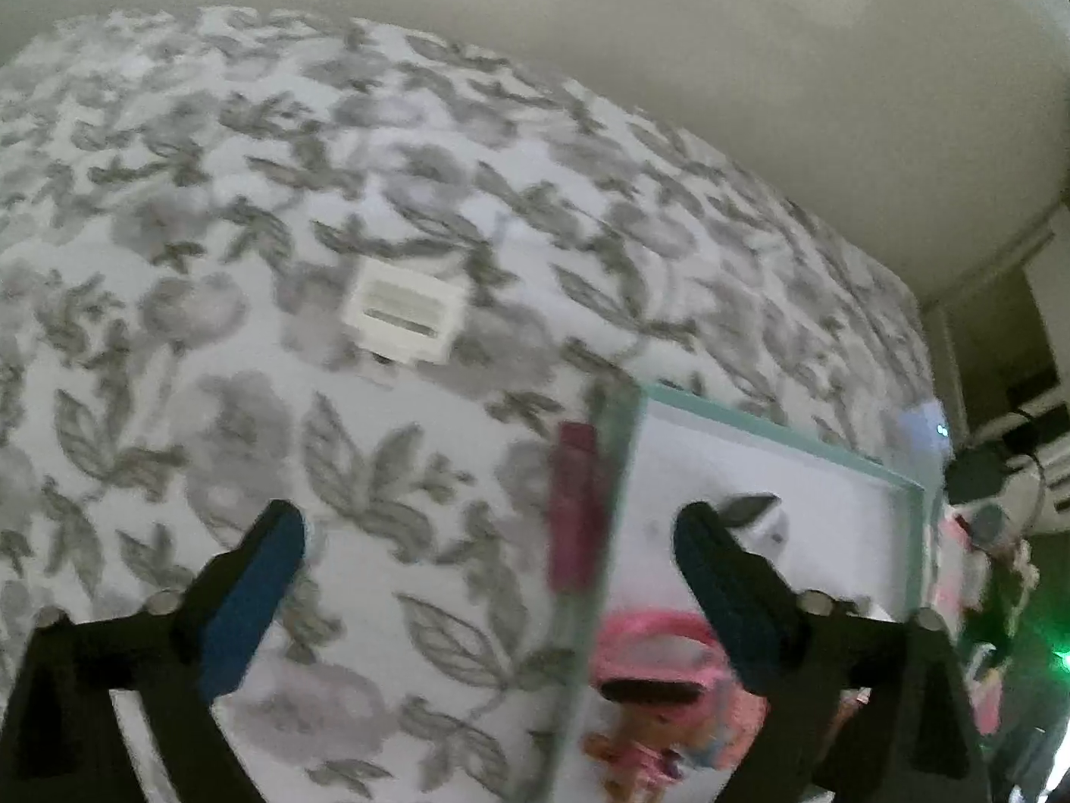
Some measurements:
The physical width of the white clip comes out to 56 mm.
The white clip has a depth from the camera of 206 mm.
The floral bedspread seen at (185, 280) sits 214 mm from the camera.
